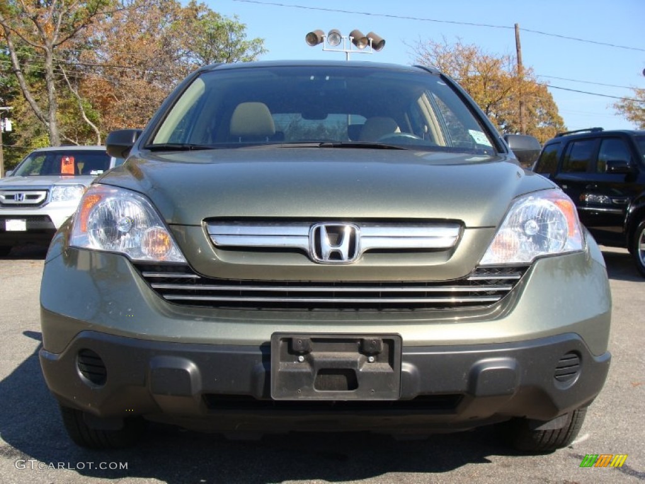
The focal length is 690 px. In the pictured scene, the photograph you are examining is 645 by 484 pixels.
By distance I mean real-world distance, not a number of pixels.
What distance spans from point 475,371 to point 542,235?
581 mm

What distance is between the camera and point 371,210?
2.26 meters

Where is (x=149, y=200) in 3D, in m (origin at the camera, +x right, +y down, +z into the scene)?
(-0.60, -0.15, 2.40)

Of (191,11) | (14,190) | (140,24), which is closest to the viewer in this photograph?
(14,190)

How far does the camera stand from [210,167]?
2.56 metres

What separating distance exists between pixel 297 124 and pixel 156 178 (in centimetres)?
104

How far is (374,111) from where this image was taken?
11.8ft

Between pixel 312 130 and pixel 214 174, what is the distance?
0.95m

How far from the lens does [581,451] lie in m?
2.97

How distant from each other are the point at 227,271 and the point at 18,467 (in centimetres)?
133

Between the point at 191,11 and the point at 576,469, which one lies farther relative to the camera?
the point at 191,11

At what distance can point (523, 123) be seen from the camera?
34719mm

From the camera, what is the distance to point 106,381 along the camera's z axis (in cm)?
225

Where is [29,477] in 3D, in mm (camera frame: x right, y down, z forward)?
(-1142, 916, 2688)

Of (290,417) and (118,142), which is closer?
(290,417)

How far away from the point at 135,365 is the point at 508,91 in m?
35.7

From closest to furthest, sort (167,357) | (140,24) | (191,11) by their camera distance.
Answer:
(167,357), (140,24), (191,11)

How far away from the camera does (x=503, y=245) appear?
92.1 inches

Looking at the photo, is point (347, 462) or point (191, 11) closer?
point (347, 462)

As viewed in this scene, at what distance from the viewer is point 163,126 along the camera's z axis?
11.2 feet

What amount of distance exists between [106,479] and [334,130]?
6.06ft

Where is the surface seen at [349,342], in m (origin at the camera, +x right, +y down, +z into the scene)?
(0.08, 0.31, 2.14)

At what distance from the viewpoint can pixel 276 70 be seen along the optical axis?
12.6ft
